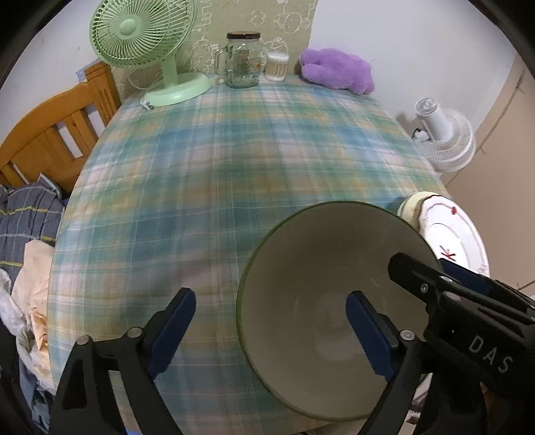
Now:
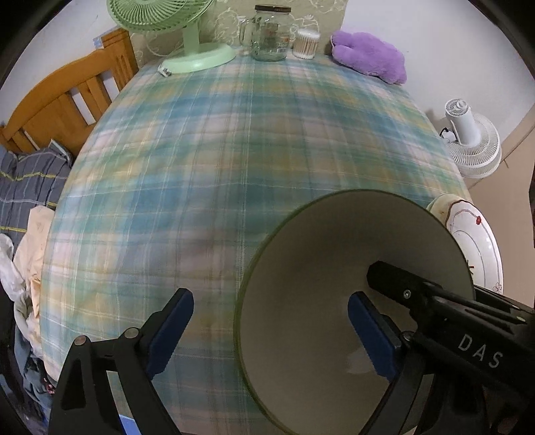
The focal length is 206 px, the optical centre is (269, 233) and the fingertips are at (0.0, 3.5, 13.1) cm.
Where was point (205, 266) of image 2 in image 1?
[205, 283]
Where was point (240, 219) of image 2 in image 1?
[231, 239]
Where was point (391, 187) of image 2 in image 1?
[365, 194]
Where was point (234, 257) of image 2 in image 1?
[230, 272]
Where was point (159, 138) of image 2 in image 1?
[150, 171]
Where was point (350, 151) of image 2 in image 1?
[324, 166]
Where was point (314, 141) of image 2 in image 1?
[290, 162]
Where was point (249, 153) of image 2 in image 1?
[233, 180]
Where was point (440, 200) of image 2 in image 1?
[413, 199]
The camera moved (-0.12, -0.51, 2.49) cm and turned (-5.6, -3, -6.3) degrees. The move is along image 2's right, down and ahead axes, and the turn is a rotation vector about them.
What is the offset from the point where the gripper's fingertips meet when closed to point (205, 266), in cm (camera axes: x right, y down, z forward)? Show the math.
In image 1: (205, 283)
Lens distortion: too large to triangulate
Depth ≈ 17.1 cm
Right of the camera ≈ -5.5 cm
Down from the camera ≈ 2.9 cm
From the fingertips = (right, down, depth) - fingertips = (-5.5, 2.9, 17.1) - (0.0, 3.5, 13.1) = (-5.5, -0.6, 4.0) cm
Between the fingers? no
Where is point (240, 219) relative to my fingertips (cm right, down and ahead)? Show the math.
In image 1: (231, 239)
Lens distortion: small
Without the rotation = (231, 239) rotated by (5.6, 3, 6.3) degrees = (243, 215)
Disparity in y = 215 - 219 = -4 px, too small to triangulate
Depth ≈ 18.9 cm
Right of the camera = (x - centre x) * depth / focal length = (240 - 269) * 18.9 / 206 = -2.7 cm
Down from the camera = (y - centre y) * depth / focal length = (219 - 233) * 18.9 / 206 = -1.3 cm
From the fingertips = (right, down, depth) - fingertips = (-2.7, -1.3, 18.9) - (0.0, 3.5, 13.1) = (-2.7, -4.8, 5.8) cm
Between the fingers? no
